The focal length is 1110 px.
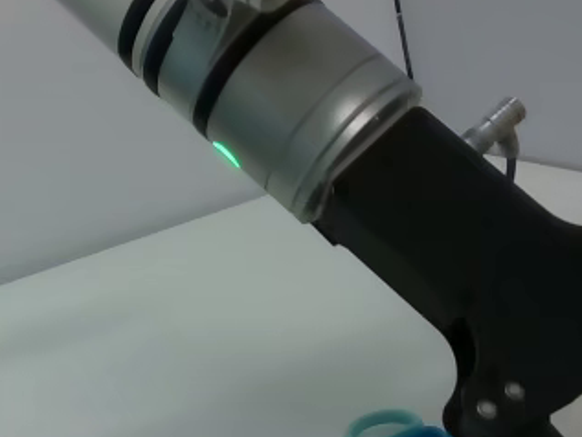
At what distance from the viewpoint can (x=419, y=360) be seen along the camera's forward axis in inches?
21.51

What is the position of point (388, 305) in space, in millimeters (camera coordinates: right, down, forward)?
(54, 49, 625)

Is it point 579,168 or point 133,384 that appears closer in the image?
point 133,384

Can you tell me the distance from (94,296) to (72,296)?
0.070ft

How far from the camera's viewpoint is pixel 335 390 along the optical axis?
533mm

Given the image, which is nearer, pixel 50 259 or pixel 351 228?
pixel 351 228

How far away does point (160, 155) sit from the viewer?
0.885m

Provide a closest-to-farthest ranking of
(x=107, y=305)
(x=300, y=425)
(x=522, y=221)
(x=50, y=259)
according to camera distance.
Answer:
(x=522, y=221) < (x=300, y=425) < (x=107, y=305) < (x=50, y=259)

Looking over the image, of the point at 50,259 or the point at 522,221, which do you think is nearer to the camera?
the point at 522,221

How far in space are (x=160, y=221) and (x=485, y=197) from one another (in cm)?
60.0

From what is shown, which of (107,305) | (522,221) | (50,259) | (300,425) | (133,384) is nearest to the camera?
(522,221)

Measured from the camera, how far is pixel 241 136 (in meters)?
0.343

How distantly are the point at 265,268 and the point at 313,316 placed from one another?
107 mm

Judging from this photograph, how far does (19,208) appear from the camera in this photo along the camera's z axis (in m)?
0.850

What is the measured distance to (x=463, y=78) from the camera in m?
0.877

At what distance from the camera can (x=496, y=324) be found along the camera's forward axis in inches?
12.30

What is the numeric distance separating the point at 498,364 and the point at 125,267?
531 millimetres

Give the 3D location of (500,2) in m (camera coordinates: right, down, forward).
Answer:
(0.144, -0.149, 0.805)

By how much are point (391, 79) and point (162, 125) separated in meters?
0.566

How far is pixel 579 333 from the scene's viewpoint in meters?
0.311

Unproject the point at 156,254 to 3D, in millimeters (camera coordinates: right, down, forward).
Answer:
(-100, 26, 826)

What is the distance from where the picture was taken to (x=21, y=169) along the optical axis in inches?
33.27

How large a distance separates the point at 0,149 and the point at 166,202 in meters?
0.139
